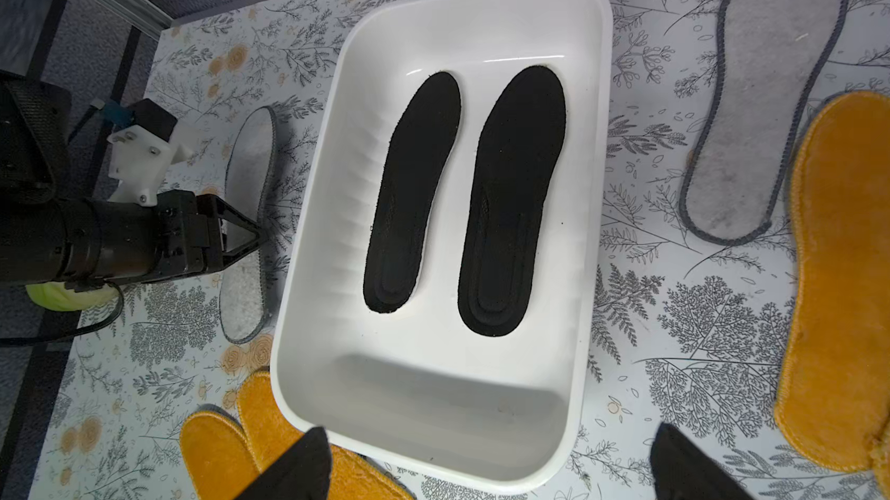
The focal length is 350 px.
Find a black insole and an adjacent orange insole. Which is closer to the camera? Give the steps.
Black insole: at (526, 124), depth ≈ 32.6 cm
Adjacent orange insole: at (863, 165), depth ≈ 24.2 cm
Comparison: 24.2 < 32.6
Closer: adjacent orange insole
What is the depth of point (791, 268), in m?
0.250
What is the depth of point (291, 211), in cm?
41.4
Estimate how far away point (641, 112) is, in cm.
30.8
